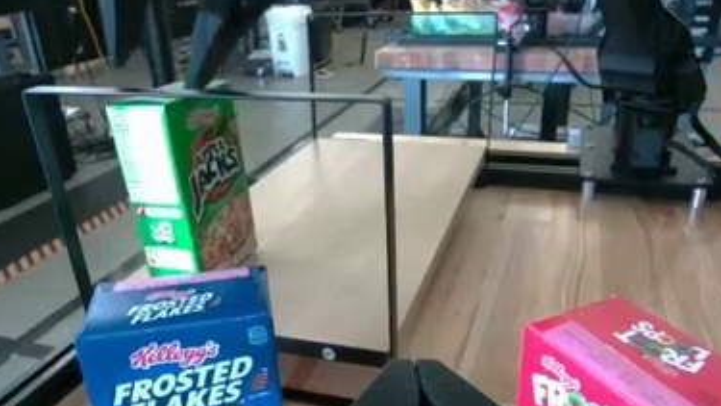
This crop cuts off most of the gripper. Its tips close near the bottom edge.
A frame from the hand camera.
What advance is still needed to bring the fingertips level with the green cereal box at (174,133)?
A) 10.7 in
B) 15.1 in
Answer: A)
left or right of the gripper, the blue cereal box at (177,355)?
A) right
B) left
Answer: B)
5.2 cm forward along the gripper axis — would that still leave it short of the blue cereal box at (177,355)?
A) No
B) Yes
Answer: B)
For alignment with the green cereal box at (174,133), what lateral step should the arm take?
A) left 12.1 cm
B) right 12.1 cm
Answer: A)
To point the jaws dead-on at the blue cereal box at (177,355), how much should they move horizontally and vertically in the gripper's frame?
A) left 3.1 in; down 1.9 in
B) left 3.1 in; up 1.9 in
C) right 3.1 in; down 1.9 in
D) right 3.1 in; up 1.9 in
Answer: A)
